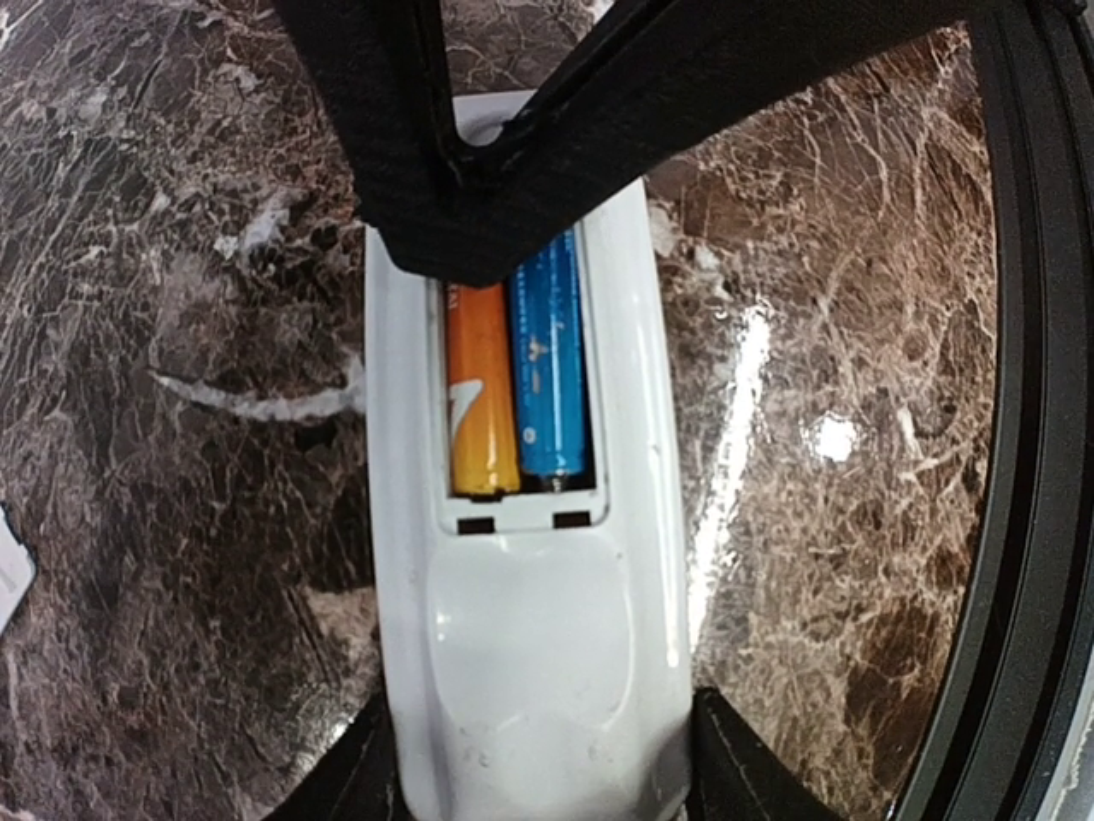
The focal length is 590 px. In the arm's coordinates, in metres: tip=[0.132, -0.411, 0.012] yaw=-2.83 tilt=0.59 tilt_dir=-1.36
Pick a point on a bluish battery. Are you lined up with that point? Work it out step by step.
Bluish battery: pixel (544, 289)
Spot straight below the gripper: (546, 723)
Offset right in the image ≈ 0.001 m
Offset up in the image ≈ 0.070 m
Image right, in the arm's axes = (cos(yaw), sin(yaw)) = (cos(-2.83), sin(-2.83)) = (-0.952, -0.307)
Image up, in the arm's axes = (-sin(yaw), cos(yaw)) = (0.307, -0.952)
Move = offset right × image right + offset up × image up = 0.001 × (-0.952, -0.307) + 0.070 × (0.307, -0.952) = (0.021, -0.067) m
Goal = tip + move = (0.132, -0.411) + (0.021, -0.067) = (0.153, -0.478) m
Distance to move = √(0.021² + (-0.067)²) = 0.070 m
Lined up (within 0.02 m)? 0.070 ≥ 0.02, so no
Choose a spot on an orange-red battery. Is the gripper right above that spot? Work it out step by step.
Orange-red battery: pixel (481, 383)
Spot straight below the gripper: (546, 723)
Offset right in the image ≈ -0.009 m
Offset up in the image ≈ 0.057 m
Image right, in the arm's axes = (cos(yaw), sin(yaw)) = (cos(-2.83), sin(-2.83)) = (-0.952, -0.307)
Image up, in the arm's axes = (-sin(yaw), cos(yaw)) = (0.307, -0.952)
Move = offset right × image right + offset up × image up = -0.009 × (-0.952, -0.307) + 0.057 × (0.307, -0.952) = (0.026, -0.052) m
Goal = tip + move = (0.132, -0.411) + (0.026, -0.052) = (0.158, -0.463) m
Distance to move = √(0.026² + (-0.052)²) = 0.058 m
Lined up (within 0.02 m)? 0.058 ≥ 0.02, so no
